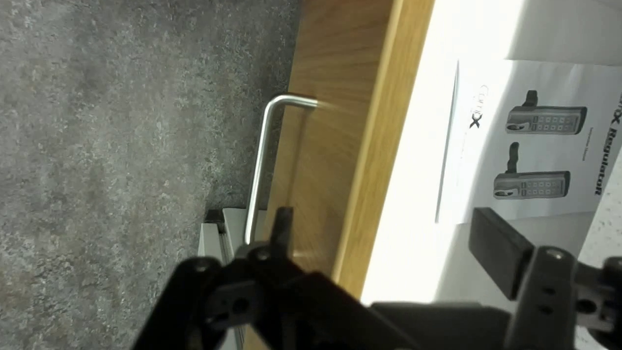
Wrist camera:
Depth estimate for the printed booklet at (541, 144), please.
13.3 in
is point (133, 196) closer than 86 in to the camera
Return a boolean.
True
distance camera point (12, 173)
33.9 in
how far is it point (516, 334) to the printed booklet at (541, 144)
12.7 in
